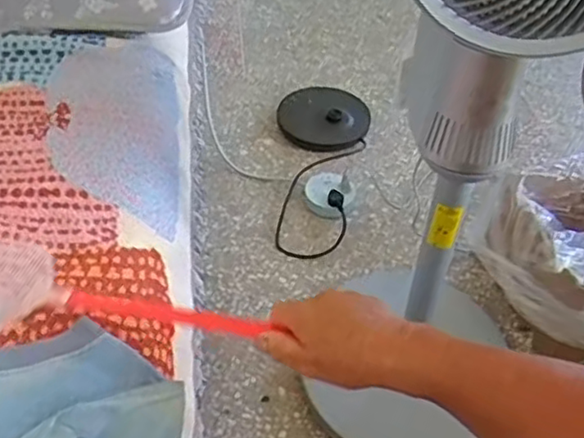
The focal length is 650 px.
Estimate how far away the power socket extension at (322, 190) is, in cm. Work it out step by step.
Endpoints: (303, 195), (356, 195)
Physical size ≈ 10.4 cm
Size in pixels = 356 - 303 = 53 px
Distance = focal length × physical size / size in pixels = 650 × 10.4 / 53 = 127.5 cm
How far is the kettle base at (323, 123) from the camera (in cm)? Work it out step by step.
Endpoints: (276, 119), (371, 119)
Physical size ≈ 21.4 cm
Size in pixels = 371 - 276 = 95 px
Distance = focal length × physical size / size in pixels = 650 × 21.4 / 95 = 146.4 cm
